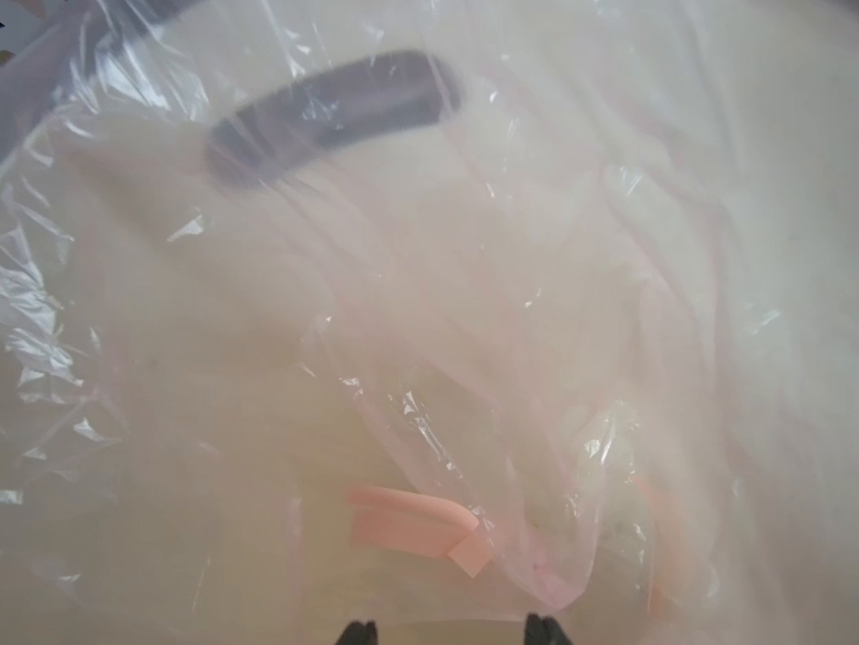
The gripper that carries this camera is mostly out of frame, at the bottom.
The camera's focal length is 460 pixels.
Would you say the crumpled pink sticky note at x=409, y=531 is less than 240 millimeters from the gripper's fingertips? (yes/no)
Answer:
yes
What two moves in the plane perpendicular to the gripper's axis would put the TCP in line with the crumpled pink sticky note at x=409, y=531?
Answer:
left: 26 millimeters, down: 97 millimeters
